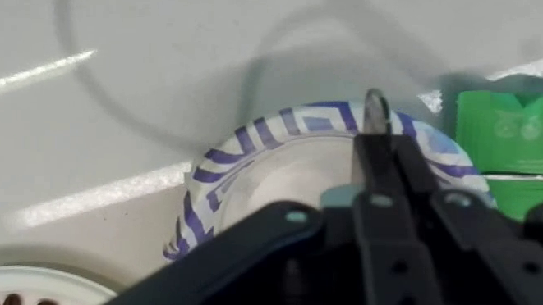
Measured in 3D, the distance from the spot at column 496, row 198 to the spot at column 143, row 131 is 16.2 cm.
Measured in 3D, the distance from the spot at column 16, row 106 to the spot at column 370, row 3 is 16.3 cm.
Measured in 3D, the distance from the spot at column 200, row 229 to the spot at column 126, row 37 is 8.9 cm.
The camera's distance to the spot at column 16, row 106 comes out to 26.8 cm.
